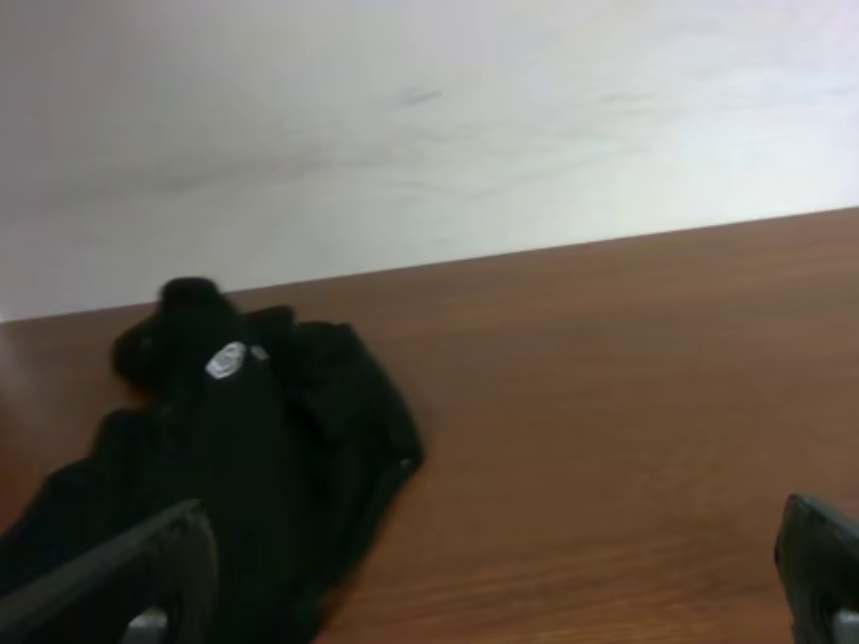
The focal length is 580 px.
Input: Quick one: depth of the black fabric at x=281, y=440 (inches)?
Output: 12.8 inches
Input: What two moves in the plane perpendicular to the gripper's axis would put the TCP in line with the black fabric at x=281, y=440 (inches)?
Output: 4.8 inches left, 5.1 inches down
